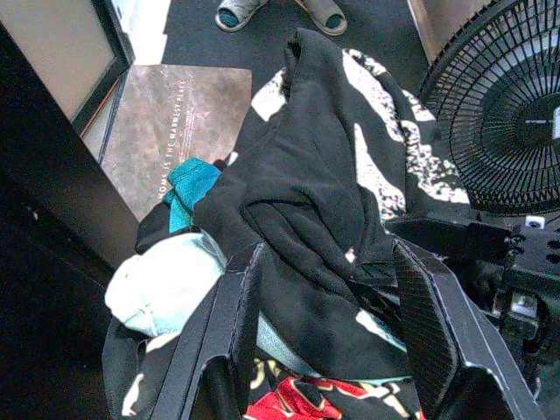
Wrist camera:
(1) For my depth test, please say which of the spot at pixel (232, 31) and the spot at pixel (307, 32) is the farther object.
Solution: The spot at pixel (232, 31)
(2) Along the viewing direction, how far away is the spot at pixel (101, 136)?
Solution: Approx. 86.7 cm
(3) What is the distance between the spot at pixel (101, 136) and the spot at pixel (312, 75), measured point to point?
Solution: Approx. 77.3 cm
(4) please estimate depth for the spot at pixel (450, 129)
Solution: Approx. 45.6 cm
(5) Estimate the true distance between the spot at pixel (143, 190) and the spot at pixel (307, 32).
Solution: Approx. 65.0 cm
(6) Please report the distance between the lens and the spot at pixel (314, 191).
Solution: Approx. 19.5 cm
